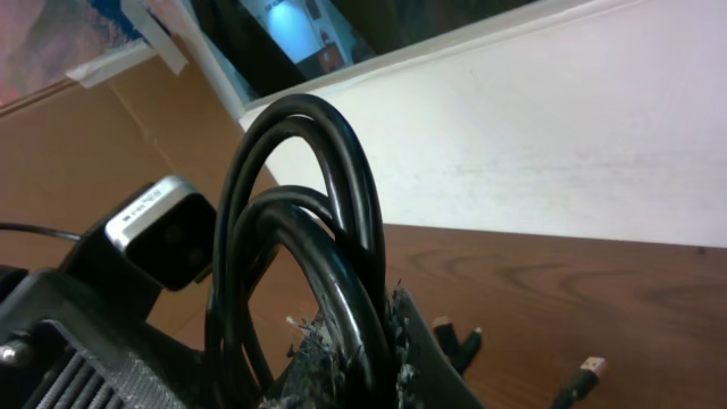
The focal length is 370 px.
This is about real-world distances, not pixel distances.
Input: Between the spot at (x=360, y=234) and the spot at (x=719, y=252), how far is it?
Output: roughly 64.7 cm
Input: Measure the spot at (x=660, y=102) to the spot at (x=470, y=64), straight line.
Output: It comes to 24.6 cm.
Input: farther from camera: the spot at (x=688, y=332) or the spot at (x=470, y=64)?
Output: The spot at (x=470, y=64).
